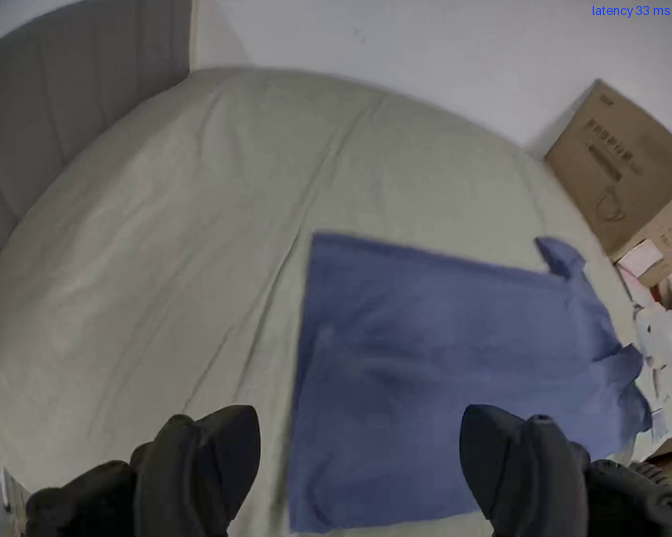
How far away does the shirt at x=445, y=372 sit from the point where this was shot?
Roughly 25.5 centimeters.
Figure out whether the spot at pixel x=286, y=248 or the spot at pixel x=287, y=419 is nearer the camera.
The spot at pixel x=287, y=419.
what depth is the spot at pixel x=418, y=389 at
Roughly 24.1 centimeters.
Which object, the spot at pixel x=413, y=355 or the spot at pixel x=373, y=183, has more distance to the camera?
The spot at pixel x=373, y=183.
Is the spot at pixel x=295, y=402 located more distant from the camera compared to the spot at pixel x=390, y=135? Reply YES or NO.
NO.
